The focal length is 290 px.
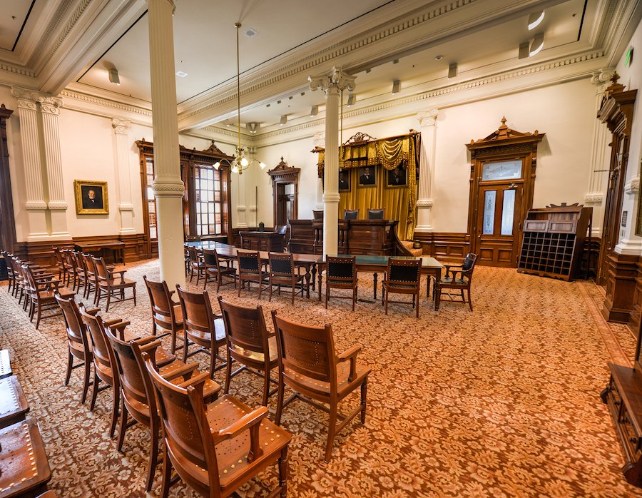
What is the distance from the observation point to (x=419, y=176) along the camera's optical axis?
896cm

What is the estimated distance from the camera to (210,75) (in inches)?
298

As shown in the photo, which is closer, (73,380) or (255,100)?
(73,380)

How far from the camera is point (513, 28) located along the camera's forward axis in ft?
18.8

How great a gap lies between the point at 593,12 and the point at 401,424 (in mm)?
7843

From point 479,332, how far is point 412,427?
2134 millimetres

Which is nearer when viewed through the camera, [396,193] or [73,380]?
[73,380]

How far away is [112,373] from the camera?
6.40 ft

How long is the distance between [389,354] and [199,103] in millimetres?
9402

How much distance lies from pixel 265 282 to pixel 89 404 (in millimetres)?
3629

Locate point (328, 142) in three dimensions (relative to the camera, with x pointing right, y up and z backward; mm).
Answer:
(153, 2176, -6000)

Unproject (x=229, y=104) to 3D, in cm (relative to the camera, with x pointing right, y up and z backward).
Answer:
(-260, 410, -834)

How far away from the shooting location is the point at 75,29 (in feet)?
17.1

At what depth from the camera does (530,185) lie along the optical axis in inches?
290

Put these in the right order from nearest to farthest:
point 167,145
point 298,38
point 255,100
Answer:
point 167,145 < point 298,38 < point 255,100

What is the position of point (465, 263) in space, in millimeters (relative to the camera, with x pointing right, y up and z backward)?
(2394, -242, -4875)

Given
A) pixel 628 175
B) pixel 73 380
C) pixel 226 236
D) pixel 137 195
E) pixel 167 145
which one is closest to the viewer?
pixel 73 380

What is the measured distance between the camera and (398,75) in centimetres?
781

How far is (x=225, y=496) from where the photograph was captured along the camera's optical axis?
1.17 metres

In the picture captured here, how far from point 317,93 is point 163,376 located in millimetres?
8965

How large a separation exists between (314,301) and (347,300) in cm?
56

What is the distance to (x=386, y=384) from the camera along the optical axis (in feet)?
8.48

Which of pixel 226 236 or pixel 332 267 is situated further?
pixel 226 236
